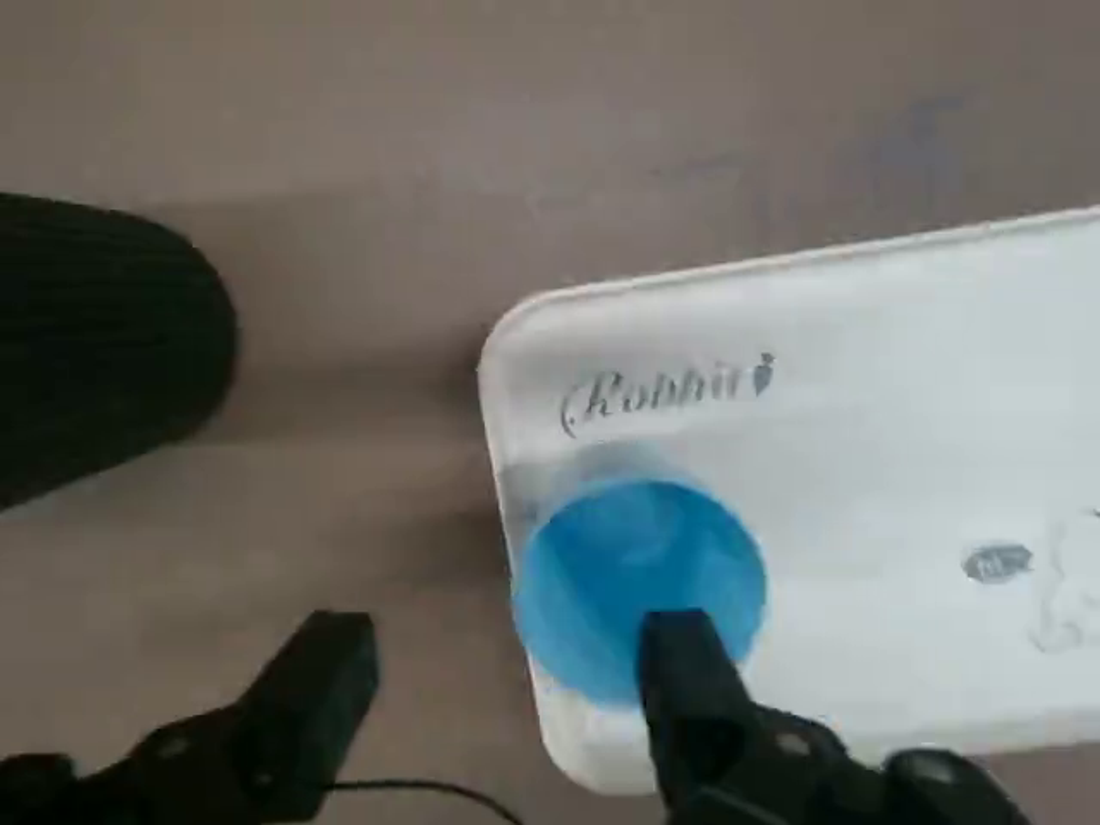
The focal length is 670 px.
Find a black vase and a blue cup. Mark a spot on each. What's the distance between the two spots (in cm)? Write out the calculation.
Black vase: pixel (116, 313), depth: about 19.7 cm
Blue cup: pixel (581, 611), depth: about 22.1 cm
Gap across the image: about 17.0 cm
Depth gap = 22.1 - 19.7 = 2.4 cm
Straight-line distance = sqrt(gap across the image^2 + depth gap^2) = sqrt(17.0^2 + 2.4^2) = 17.2 cm
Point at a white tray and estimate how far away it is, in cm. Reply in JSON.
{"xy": [911, 468], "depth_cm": 27.0}
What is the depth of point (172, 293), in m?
0.228
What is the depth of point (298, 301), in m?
0.262
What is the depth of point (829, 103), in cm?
24.4
